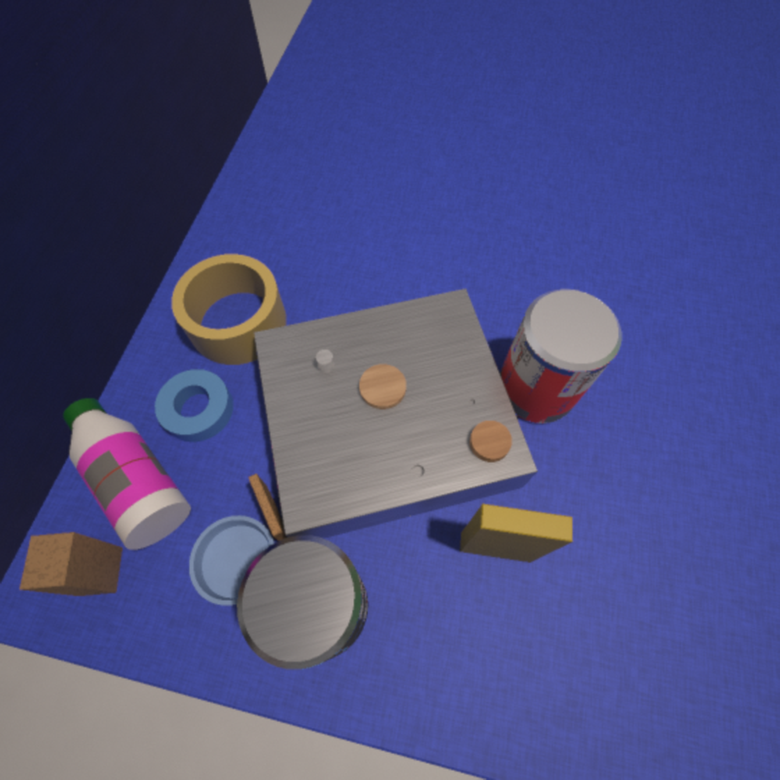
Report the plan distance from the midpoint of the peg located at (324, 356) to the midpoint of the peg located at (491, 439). 0.152 m
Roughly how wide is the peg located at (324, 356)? 0.014 m
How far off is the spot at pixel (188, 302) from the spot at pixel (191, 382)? 0.079 m
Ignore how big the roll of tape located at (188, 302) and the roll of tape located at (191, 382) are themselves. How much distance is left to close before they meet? 0.018 m
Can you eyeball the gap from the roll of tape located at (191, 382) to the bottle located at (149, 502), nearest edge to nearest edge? 0.018 m
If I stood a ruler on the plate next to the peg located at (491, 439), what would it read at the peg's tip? 0.009 m
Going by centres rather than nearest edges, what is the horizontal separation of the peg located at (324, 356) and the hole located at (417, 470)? 0.121 m
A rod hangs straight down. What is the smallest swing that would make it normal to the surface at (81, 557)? 90°
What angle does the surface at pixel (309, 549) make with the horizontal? 1°
